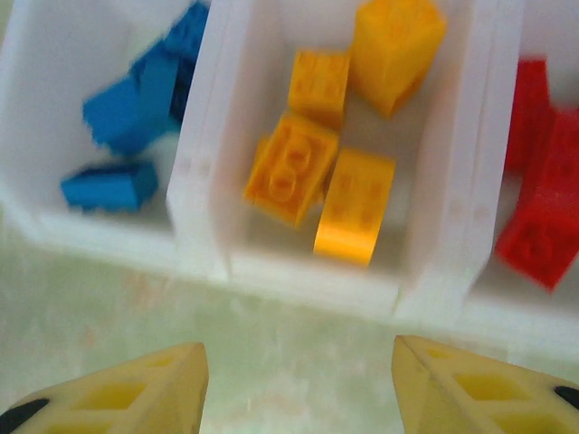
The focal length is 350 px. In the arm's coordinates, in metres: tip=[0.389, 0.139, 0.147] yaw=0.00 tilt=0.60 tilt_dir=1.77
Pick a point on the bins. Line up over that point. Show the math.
Bins: pixel (317, 276)
Where the gripper would land: (327, 306)
Gap right in the picture ≈ -0.002 m
Gap up in the picture ≈ 0.020 m
Picture right, in the arm's axes = (cos(yaw), sin(yaw)) = (cos(0.00), sin(0.00)) = (1.000, 0.000)
Picture up, in the arm's axes = (-sin(yaw), cos(yaw)) = (0.000, 1.000)
Move = gap right × picture right + gap up × picture up = -0.002 × (1.000, 0.000) + 0.020 × (0.000, 1.000) = (-0.002, 0.020) m
New position = tip + move = (0.389, 0.139) + (-0.002, 0.020) = (0.387, 0.159) m
Length of the move = √((-0.002)² + 0.020²) = 0.02010 m
Lined up already (within 0.02 m)? 0.02010 ≥ 0.02, so no
